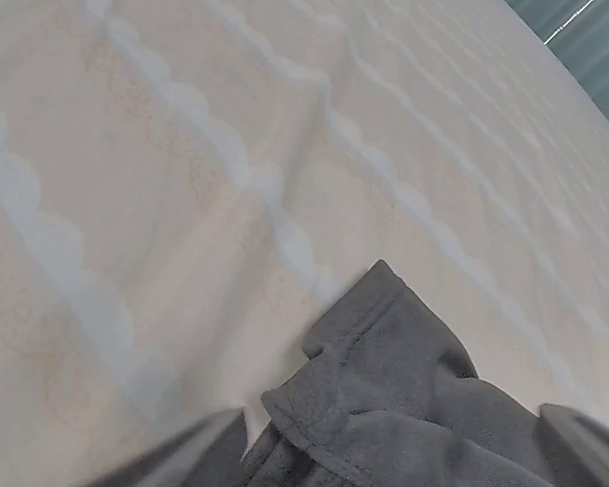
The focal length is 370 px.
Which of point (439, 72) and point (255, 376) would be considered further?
point (439, 72)

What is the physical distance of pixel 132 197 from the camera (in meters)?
0.129

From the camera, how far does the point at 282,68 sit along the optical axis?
201mm

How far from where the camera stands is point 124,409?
0.325 feet

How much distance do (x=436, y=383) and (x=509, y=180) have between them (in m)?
0.203

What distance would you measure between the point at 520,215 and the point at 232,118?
0.216 metres

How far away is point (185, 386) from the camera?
10.9 cm

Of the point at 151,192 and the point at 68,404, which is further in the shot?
the point at 151,192

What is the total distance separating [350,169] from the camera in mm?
186

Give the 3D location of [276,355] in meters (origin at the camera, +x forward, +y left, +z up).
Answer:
(0.126, 0.010, -0.038)

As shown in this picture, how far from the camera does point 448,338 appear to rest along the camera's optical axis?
5.72 inches

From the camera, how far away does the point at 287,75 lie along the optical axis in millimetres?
199

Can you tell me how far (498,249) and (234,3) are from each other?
0.230 metres

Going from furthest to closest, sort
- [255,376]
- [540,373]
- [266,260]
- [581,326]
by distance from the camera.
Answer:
[581,326] → [540,373] → [266,260] → [255,376]

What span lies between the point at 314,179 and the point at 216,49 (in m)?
0.090

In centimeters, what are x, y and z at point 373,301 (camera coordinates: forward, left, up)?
(14.1, -2.6, -2.2)

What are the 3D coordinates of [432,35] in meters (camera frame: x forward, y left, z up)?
(0.355, -0.131, 0.228)

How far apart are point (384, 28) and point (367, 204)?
21.5 centimetres

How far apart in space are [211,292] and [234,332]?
0.049 ft

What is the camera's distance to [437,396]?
13.6 cm

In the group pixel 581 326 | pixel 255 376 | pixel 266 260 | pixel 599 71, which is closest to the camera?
pixel 255 376

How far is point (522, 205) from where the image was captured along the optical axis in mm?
258

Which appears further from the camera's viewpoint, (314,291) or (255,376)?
(314,291)
